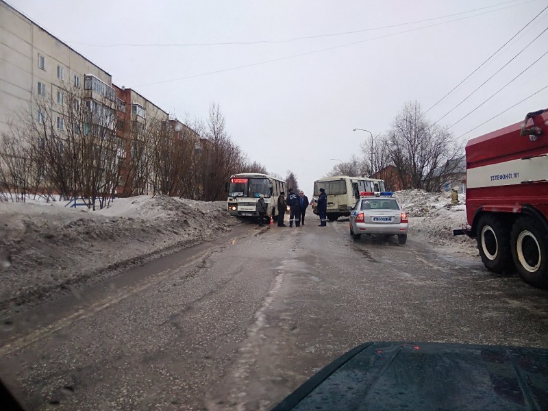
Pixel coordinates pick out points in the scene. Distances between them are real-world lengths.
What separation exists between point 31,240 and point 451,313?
7113mm

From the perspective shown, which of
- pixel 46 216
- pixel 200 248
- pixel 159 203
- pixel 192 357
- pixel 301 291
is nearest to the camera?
pixel 192 357

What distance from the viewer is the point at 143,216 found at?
14.0 metres

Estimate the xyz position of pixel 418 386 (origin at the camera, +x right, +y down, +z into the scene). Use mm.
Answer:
(705, 882, 1866)

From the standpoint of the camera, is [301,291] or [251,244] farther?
[251,244]

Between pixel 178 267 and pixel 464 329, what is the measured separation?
5.53 meters

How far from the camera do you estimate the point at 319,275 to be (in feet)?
24.0

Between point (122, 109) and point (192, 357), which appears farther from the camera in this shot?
point (122, 109)

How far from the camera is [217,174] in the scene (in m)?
30.7

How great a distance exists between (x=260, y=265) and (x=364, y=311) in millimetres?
3623

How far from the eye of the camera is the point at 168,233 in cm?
1218

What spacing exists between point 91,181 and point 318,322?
13289mm

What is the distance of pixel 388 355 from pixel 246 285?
4.20 metres

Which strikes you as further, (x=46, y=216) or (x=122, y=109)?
(x=122, y=109)

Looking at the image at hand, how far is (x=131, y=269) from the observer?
301 inches

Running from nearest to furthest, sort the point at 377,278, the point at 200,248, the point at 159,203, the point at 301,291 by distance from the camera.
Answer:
1. the point at 301,291
2. the point at 377,278
3. the point at 200,248
4. the point at 159,203

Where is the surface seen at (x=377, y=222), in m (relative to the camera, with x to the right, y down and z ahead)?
(3.46, 0.59, 12.88)

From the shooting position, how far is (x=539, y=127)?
5.87 m

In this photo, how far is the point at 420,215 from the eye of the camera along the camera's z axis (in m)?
24.6

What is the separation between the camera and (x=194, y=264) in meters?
8.30

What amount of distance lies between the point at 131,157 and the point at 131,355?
15341 mm

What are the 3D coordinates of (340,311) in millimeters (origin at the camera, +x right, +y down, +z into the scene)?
(860, 1363, 4938)

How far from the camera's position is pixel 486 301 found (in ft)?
18.0
